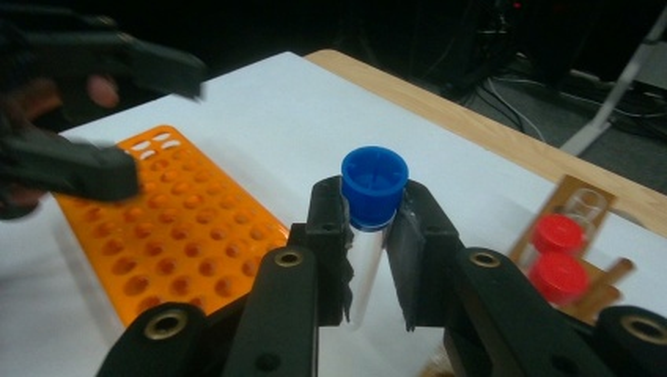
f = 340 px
<question>Is the orange rack near column 189, row 228 farther from the camera than pixel column 367, row 126, or is it the other way around?</question>
<answer>Pixel column 367, row 126 is farther.</answer>
<question>Is pixel column 598, row 215 farther from the camera than pixel column 633, row 110, or is it the other way around?</question>
<answer>Pixel column 633, row 110 is farther.</answer>
<question>Is pixel column 620, row 123 farther from the camera than pixel column 287, row 223, or is it the other way around?</question>
<answer>Pixel column 620, row 123 is farther.</answer>
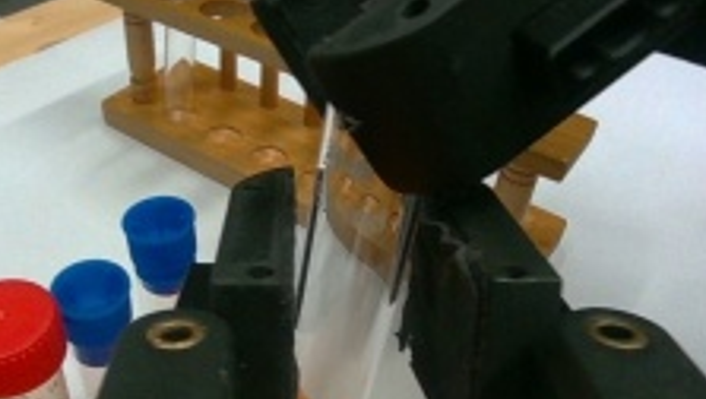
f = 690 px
<question>Is pixel column 517, row 169 farther from the camera than pixel column 406, row 226, or is it the other way around?</question>
<answer>Pixel column 517, row 169 is farther.</answer>
<question>Is pixel column 64, row 242 farther from the camera than pixel column 498, row 286, or is it the other way around?</question>
<answer>Pixel column 64, row 242 is farther.</answer>
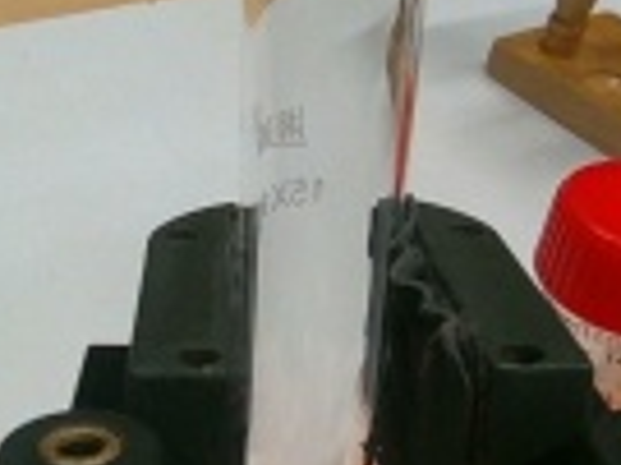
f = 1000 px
<question>Is pixel column 158, row 71 farther from the camera than pixel column 356, row 287, or is it the other way around?</question>
<answer>Pixel column 158, row 71 is farther.</answer>
<question>Is pixel column 29, row 103 farther from the camera than pixel column 11, row 384, or is it the other way around?</question>
<answer>Pixel column 29, row 103 is farther.</answer>
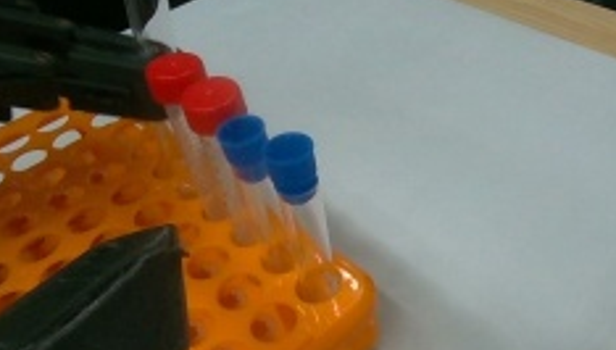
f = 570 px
<question>Is pixel column 504, row 111 farther from the camera than the orange rack near column 282, row 335, or is it the other way around?</question>
<answer>Pixel column 504, row 111 is farther.</answer>
<question>Is pixel column 177, row 327 farther from the camera than pixel column 588, row 188, or is it the other way around?</question>
<answer>Pixel column 588, row 188 is farther.</answer>
